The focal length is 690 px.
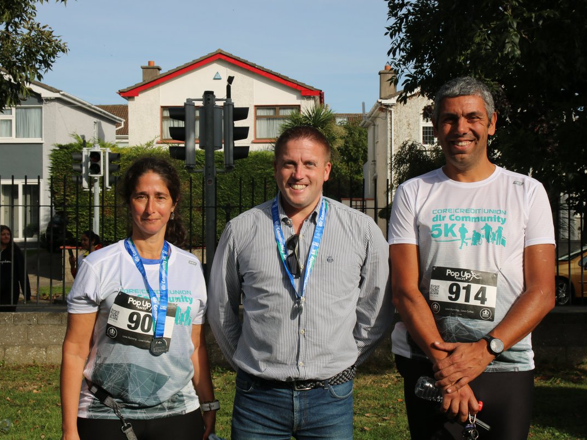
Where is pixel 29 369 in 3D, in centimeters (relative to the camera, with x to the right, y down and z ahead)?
(-321, 183, 848)

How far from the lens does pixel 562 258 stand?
10.7 metres

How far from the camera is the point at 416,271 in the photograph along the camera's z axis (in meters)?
2.96

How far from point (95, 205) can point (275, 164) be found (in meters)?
5.99

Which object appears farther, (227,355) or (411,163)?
(411,163)

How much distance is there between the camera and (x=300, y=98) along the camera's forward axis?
32530mm

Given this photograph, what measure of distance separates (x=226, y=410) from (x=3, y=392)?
255cm

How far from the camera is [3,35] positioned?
9.61 meters

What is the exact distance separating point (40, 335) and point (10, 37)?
4.17 meters

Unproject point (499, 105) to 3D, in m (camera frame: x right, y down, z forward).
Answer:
(4.72, -2.63, 15.83)

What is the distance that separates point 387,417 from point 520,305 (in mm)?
3962

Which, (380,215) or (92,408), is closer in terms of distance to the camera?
(92,408)

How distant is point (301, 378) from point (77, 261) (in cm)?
764

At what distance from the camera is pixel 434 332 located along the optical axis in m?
2.83

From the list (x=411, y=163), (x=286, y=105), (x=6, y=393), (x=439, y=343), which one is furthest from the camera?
(x=286, y=105)

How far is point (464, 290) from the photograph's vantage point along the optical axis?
2.83 metres

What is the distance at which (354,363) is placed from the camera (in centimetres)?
309

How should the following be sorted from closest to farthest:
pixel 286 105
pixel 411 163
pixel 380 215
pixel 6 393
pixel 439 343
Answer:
pixel 439 343 → pixel 6 393 → pixel 380 215 → pixel 411 163 → pixel 286 105

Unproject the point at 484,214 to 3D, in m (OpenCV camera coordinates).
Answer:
(0.80, -0.02, 2.90)

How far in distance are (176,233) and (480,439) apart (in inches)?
63.9

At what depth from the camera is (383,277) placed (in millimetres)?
3103

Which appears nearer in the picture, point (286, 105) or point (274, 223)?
point (274, 223)

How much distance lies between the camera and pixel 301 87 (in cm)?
3212
